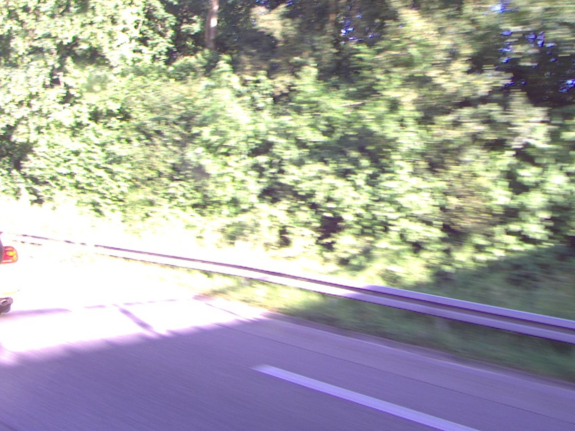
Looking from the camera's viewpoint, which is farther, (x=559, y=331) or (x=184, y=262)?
(x=184, y=262)

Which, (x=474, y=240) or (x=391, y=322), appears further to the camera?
(x=474, y=240)

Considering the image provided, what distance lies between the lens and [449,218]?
1115cm

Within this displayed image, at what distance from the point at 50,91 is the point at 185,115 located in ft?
32.5

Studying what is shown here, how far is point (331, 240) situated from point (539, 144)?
5648mm

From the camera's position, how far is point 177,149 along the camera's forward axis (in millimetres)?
15968

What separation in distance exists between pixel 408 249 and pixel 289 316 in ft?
11.9

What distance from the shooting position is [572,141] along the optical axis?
10.7m

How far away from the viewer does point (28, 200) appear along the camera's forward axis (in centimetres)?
2014

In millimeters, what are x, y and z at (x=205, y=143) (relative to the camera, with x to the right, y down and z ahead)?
(-2386, -2041, 15279)

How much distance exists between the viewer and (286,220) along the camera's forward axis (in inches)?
515

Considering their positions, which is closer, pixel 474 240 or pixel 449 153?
pixel 474 240

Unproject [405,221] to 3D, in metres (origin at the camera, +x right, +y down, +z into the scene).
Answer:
(2.70, 0.13, 11.47)

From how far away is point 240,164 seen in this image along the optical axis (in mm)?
15245

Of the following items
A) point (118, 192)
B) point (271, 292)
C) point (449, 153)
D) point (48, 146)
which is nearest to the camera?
point (271, 292)

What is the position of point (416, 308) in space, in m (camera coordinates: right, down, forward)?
(2.08, 1.46, 8.09)

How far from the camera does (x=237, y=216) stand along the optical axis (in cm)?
1459

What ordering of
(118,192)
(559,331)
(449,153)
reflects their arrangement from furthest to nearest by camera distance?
1. (118,192)
2. (449,153)
3. (559,331)

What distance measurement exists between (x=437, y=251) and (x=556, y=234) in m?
2.46

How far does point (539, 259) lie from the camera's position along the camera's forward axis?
32.7 feet

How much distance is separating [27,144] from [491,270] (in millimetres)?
17034

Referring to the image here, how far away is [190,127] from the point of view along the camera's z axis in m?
16.1

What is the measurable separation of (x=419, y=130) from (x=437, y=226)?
7.90 ft
